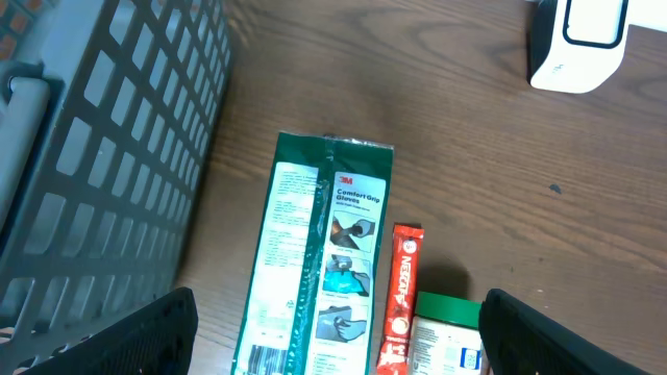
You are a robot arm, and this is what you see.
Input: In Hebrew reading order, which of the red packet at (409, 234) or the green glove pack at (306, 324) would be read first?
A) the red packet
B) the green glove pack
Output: A
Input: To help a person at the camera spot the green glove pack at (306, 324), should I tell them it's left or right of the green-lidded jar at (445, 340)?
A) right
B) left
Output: B
